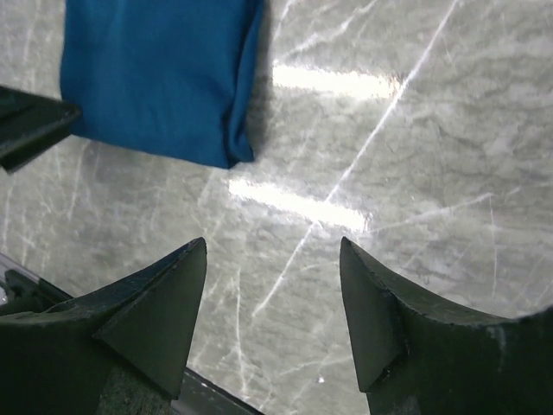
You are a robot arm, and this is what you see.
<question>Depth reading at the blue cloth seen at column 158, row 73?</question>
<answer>285 millimetres.</answer>
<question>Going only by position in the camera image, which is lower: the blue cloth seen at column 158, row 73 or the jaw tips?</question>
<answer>The jaw tips are lower in the camera image.</answer>
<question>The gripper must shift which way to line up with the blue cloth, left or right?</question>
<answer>Going by the photo, left.</answer>
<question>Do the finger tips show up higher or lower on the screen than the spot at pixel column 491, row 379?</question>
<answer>The finger tips are higher in the picture.</answer>
